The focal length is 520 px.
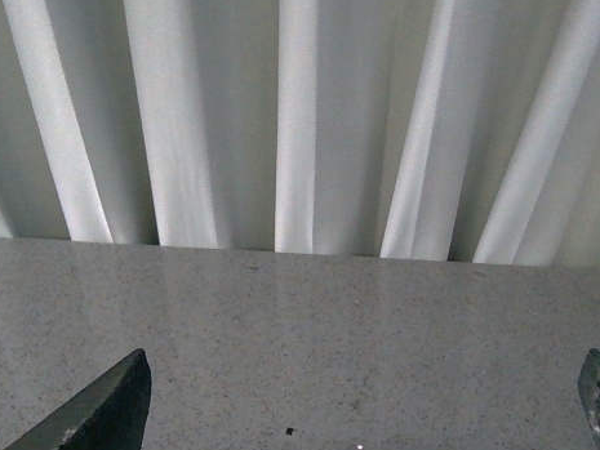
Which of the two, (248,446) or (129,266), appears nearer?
(248,446)

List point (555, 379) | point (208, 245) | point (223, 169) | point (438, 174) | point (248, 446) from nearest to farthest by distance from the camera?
point (248, 446)
point (555, 379)
point (438, 174)
point (223, 169)
point (208, 245)

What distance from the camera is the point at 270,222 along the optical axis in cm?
67.3

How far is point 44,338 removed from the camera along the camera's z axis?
519 mm

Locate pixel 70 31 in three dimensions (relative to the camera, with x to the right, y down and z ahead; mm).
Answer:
(-233, -196, 540)

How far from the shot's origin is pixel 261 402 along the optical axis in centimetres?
44.3

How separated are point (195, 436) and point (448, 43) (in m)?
0.422

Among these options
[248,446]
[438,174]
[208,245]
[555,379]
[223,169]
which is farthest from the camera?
[208,245]

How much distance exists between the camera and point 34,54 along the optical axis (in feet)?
1.812

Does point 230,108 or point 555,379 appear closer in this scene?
point 555,379

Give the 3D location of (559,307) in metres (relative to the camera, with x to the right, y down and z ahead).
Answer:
(0.294, 0.093, 0.568)

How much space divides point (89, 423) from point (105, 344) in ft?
1.557

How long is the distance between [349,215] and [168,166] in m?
0.225

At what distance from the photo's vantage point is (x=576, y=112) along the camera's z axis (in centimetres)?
54.0

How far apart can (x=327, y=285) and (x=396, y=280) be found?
0.085 meters

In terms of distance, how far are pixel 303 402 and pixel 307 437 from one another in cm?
3.8

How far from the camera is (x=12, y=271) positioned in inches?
24.80

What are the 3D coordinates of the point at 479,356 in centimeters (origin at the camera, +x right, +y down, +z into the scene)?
(17.7, 13.0, 49.6)

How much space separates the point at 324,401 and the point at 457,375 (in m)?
0.130

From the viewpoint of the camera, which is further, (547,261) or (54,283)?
(547,261)

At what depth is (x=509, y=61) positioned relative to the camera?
54.7cm

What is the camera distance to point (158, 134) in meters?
0.591

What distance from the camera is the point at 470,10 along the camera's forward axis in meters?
0.485
